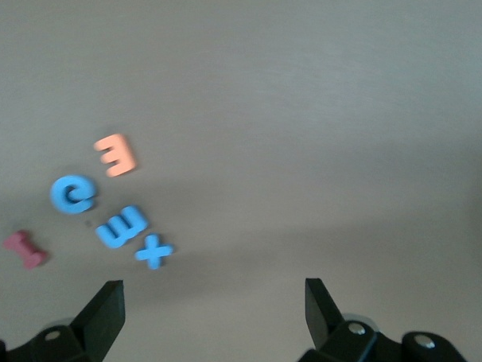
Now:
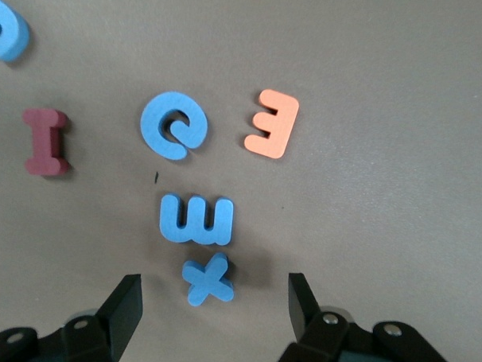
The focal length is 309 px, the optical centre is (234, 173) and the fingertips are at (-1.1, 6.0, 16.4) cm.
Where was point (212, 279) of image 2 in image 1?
[154, 249]
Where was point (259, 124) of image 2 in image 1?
[108, 160]
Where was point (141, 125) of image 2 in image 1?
[57, 207]
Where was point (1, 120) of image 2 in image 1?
out of view
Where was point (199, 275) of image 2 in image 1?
[146, 252]
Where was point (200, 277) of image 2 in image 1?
[147, 252]
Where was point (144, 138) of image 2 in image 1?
[63, 211]
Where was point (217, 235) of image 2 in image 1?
[137, 226]
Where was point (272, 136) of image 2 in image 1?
[121, 160]
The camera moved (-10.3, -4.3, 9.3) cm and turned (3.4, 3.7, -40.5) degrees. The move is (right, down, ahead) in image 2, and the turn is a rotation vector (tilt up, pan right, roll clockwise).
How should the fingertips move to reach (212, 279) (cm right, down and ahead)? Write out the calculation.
In image 1: (154, 249)
Lens distortion: small
Without the rotation = (154, 249) rotated by (-3.4, -3.7, 40.5) degrees = (95, 189)
Parallax in x = 95 - 212 = -117 px
Pixels from centre = 95 - 234 = -139 px
Depth = (focal length * move right - pixels from centre * move ahead) / parallax = (309 * (-10.3) - (-139) * 9.3) / (-117) = (-3182.7 - (-1292.7)) / (-117) = -1890 / (-117) = 16.2 cm
Right of the camera = (x - centre x) * depth / focal length = (212 - 234) * 16.2 / 309 = -1.2 cm
Down from the camera = (y - centre y) * depth / focal length = (279 - 173) * 16.2 / 309 = 5.6 cm
Offset = (right, down, depth) - fingertips = (-1.2, 5.6, 16.2) - (-1.1, 6.0, 16.4) = (-0.1, -0.4, -0.2) cm
Between the fingers? yes
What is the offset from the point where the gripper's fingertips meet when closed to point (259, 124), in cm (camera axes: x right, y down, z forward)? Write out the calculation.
In image 1: (108, 160)
Lens distortion: small
Without the rotation = (108, 160) rotated by (-3.4, -3.7, 40.5) degrees = (120, 90)
Parallax in x = 120 - 259 = -139 px
Pixels from centre = 120 - 234 = -114 px
Depth = (focal length * move right - pixels from centre * move ahead) / parallax = (309 * (-10.3) - (-114) * 9.3) / (-139) = (-3182.7 - (-1060.2)) / (-139) = -2122.5 / (-139) = 15.3 cm
Right of the camera = (x - centre x) * depth / focal length = (259 - 234) * 15.3 / 309 = 1.2 cm
Down from the camera = (y - centre y) * depth / focal length = (124 - 173) * 15.3 / 309 = -2.4 cm
Offset = (right, down, depth) - fingertips = (1.2, -2.4, 15.3) - (-1.1, 6.0, 16.4) = (2.3, -8.4, -1.1) cm
Between the fingers? no
